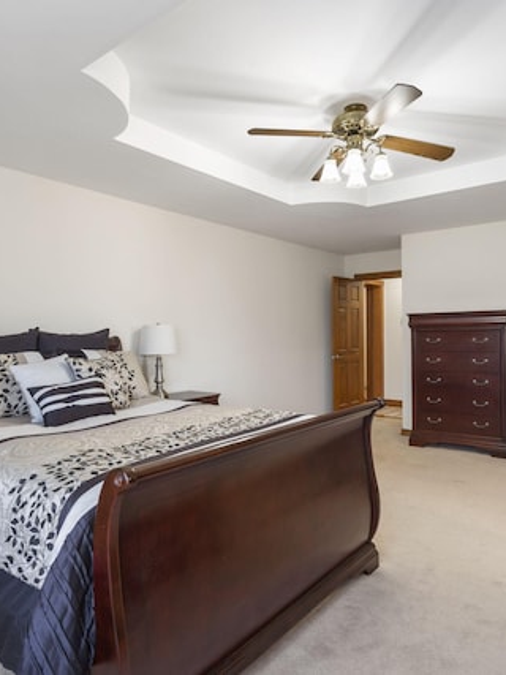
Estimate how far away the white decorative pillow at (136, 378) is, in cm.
341.8
